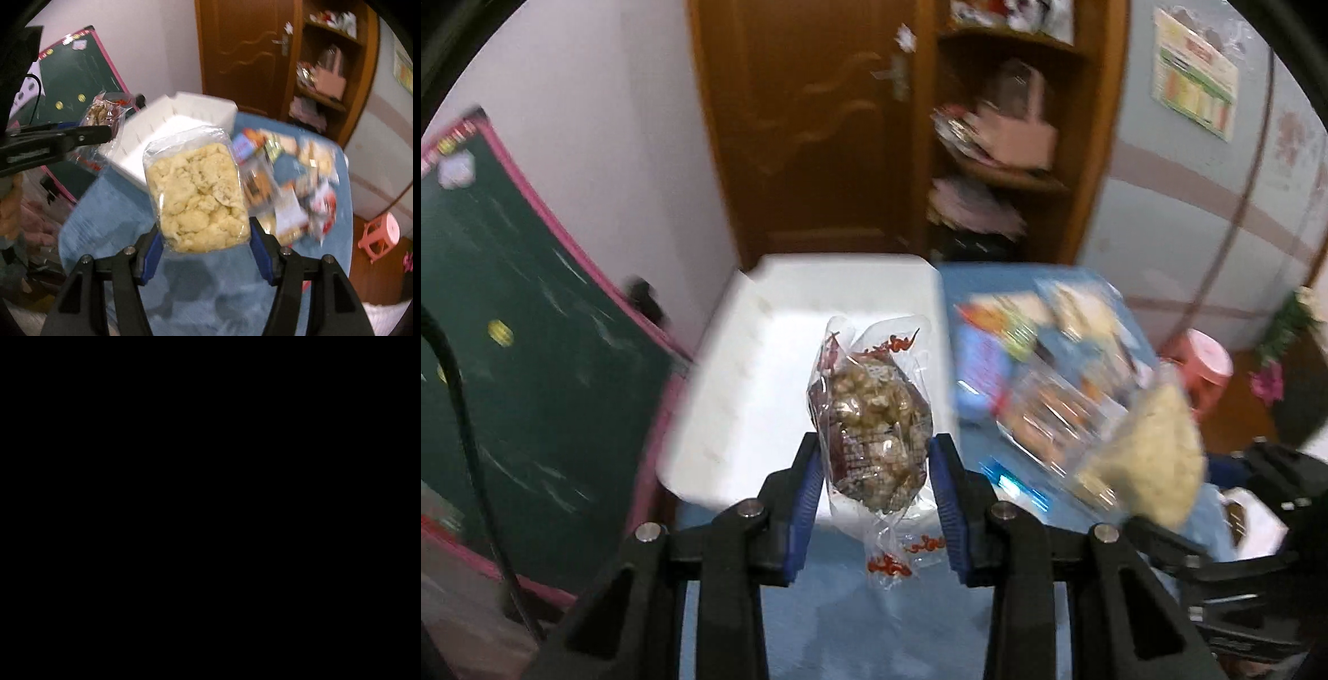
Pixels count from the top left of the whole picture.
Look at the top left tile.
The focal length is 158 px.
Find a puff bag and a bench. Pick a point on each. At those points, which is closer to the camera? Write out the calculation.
Puff bag: at (198, 191), depth ≈ 9.8 cm
Bench: at (103, 212), depth ≈ 30.9 cm
Depths: 9.8 < 30.9
Closer: puff bag
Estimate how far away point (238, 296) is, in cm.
19.9
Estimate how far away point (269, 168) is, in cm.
28.3
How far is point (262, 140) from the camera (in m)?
0.364
